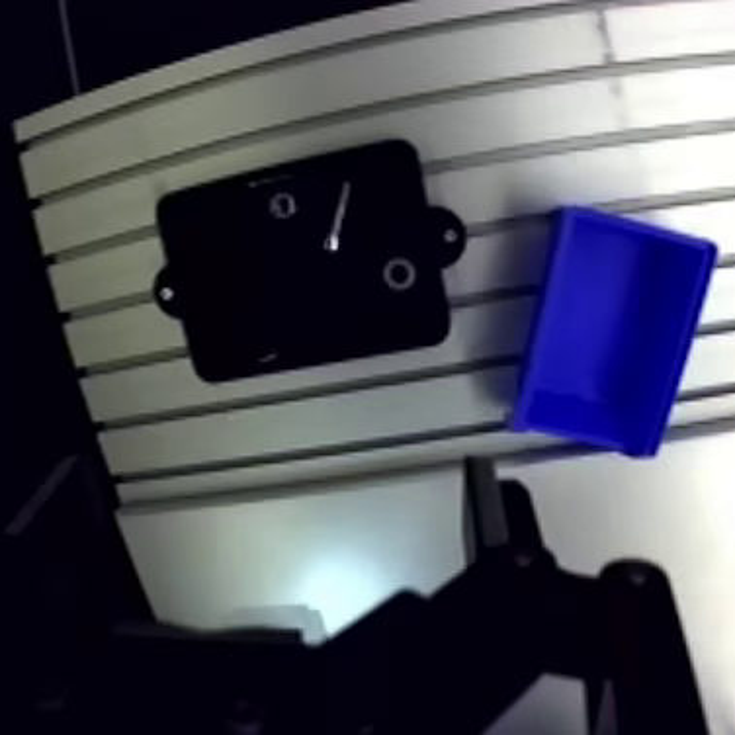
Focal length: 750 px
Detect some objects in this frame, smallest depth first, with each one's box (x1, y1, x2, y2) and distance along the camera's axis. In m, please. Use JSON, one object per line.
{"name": "blue plastic bin", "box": [512, 207, 717, 455], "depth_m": 0.534}
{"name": "metal ring", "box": [383, 258, 416, 291], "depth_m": 0.535}

